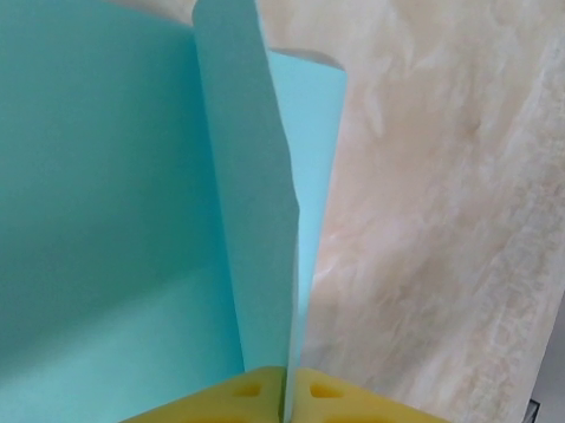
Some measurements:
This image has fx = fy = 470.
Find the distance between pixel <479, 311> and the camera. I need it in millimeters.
304 mm or so.

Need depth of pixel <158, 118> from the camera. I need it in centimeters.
Maybe 9.5 cm.

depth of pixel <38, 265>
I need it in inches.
About 3.4 in.

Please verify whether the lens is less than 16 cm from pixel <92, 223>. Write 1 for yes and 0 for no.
1

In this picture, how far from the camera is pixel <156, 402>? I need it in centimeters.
Roughly 11.1 cm from the viewpoint.

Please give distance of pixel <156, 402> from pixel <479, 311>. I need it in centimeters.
My estimate is 25.2 cm.

